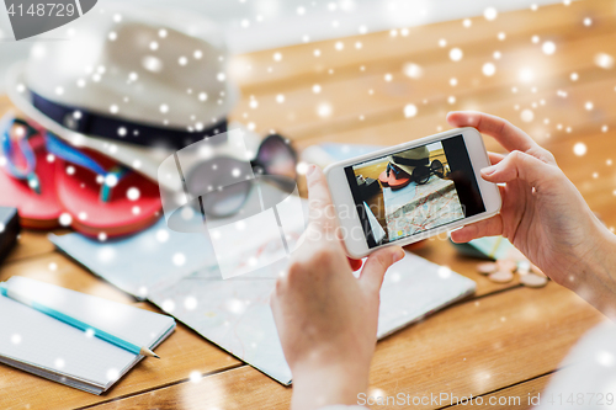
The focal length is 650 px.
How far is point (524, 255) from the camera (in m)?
0.57
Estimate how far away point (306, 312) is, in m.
0.41
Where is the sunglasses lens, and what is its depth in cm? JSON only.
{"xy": [218, 186], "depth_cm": 59.1}
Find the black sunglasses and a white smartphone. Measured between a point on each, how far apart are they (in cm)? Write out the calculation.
Black sunglasses: pixel (238, 192), depth ≈ 58.8 cm
White smartphone: pixel (412, 191), depth ≈ 50.9 cm
Offset in the image plane ≈ 14.5 cm
Depth offset = 58.8 − 50.9 = 7.9 cm
Total distance = √(offset in the image plane² + depth offset²) = √(14.5² + 7.9²) = 16.5 cm
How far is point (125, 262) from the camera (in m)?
0.57
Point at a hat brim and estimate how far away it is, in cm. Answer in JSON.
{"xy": [85, 140], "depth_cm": 63.6}
